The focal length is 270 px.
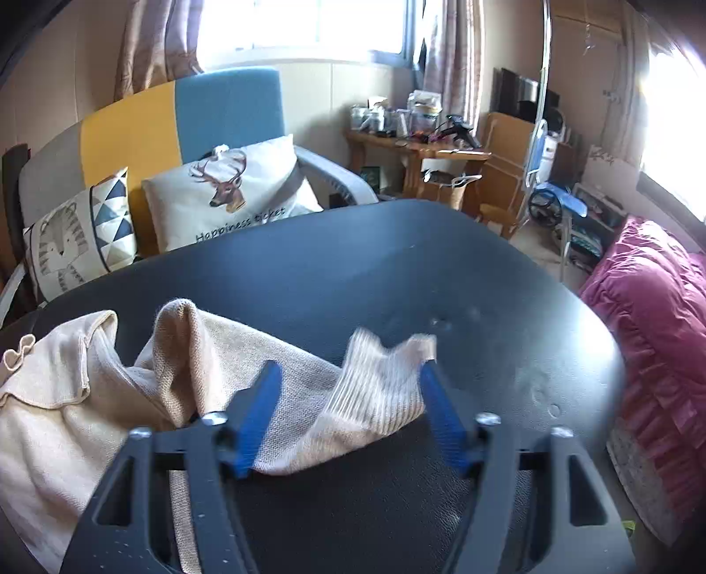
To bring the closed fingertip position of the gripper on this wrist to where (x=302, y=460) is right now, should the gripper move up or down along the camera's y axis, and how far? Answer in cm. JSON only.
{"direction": "down", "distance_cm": 7.6}

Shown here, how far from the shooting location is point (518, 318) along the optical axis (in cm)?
29.3

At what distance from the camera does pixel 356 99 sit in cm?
109.5

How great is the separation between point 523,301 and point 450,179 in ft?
2.990

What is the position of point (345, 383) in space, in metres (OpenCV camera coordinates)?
(-0.002, 0.065, 0.198)

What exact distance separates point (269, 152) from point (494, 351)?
32.41 inches

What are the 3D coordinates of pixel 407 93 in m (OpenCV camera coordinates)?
(0.324, -1.107, 1.167)

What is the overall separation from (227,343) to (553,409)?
33.0 cm

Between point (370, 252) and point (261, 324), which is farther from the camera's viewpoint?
point (370, 252)

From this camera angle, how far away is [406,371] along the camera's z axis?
0.205 metres

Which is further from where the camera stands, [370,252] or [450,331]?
[370,252]

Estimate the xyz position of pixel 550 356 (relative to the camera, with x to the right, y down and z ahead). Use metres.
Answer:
(0.237, 0.070, 0.248)

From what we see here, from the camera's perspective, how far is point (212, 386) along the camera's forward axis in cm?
18.2

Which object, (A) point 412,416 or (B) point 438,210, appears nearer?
(A) point 412,416

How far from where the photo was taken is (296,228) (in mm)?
428

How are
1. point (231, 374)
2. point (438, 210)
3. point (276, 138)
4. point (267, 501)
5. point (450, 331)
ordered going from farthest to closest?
point (276, 138)
point (438, 210)
point (450, 331)
point (231, 374)
point (267, 501)

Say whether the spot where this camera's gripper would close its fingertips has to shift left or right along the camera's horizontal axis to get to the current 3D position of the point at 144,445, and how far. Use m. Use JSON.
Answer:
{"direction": "left", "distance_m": 0.066}

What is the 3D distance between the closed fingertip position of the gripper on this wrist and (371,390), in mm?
73

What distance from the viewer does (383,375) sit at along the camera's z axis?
0.678 ft

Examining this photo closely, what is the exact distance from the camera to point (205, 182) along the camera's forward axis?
65.8 centimetres

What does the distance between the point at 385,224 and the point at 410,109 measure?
968 millimetres

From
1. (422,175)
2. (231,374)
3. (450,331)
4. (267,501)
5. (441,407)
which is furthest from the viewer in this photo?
(422,175)

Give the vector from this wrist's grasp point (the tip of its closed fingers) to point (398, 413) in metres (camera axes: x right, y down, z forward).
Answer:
(0.034, 0.046, 0.046)

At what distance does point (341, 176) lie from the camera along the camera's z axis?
2.184 ft

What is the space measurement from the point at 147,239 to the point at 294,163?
54.7 cm

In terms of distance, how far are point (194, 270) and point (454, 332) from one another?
34.9 cm

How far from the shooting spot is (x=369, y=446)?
0.187m
